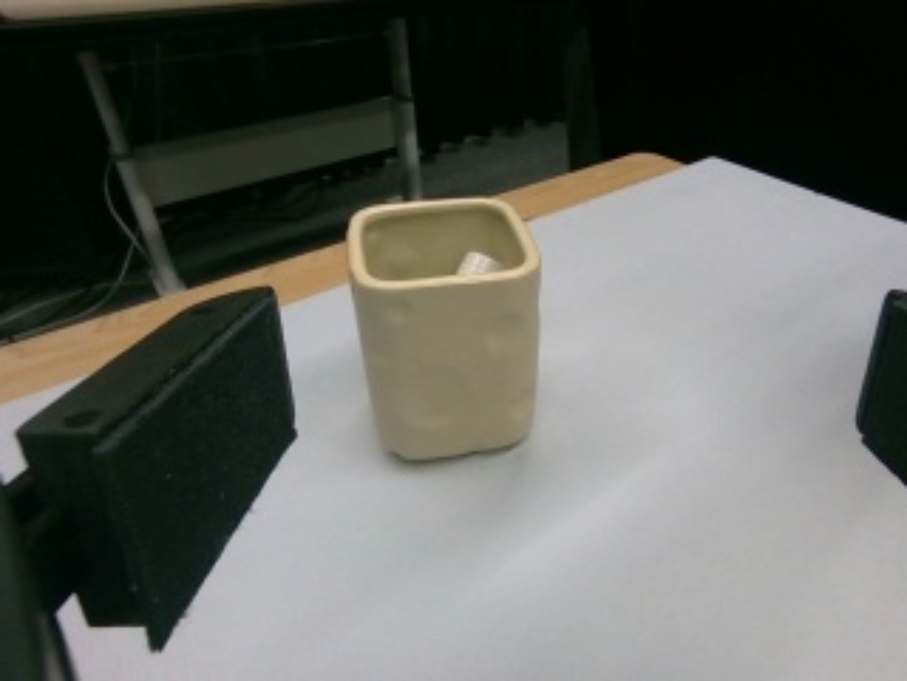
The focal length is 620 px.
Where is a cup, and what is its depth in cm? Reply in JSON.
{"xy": [446, 347], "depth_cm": 27.1}
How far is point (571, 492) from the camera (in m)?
0.30
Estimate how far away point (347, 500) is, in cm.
29.9
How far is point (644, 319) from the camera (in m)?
0.43
